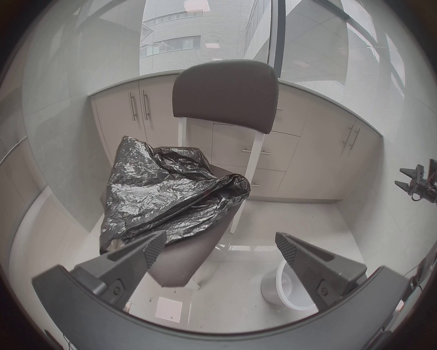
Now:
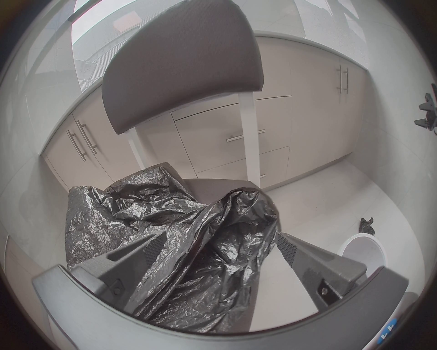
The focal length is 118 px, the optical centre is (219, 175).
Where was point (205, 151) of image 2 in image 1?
[224, 151]
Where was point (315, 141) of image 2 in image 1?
[308, 176]
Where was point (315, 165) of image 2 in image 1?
[303, 196]
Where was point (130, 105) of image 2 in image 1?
[194, 106]
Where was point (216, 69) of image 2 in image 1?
[250, 116]
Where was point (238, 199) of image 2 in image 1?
[236, 178]
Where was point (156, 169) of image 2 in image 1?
[195, 150]
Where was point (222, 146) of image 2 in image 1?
[237, 153]
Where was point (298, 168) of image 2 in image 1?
[287, 192]
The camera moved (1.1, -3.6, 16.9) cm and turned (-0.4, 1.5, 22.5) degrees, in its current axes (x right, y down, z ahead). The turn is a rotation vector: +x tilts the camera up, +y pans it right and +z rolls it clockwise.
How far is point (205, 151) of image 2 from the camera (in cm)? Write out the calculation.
Match in image 1: (224, 151)
Lens distortion: small
Without the rotation = (224, 151) rotated by (0.4, -1.5, -22.5) degrees = (211, 151)
Disparity in x = 211 - 205 = 6 px, too small to triangulate
Depth by eye ~ 43.2 cm
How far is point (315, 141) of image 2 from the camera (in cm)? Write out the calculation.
Match in image 1: (308, 176)
Lens distortion: too large to triangulate
Depth by eye ~ 50.6 cm
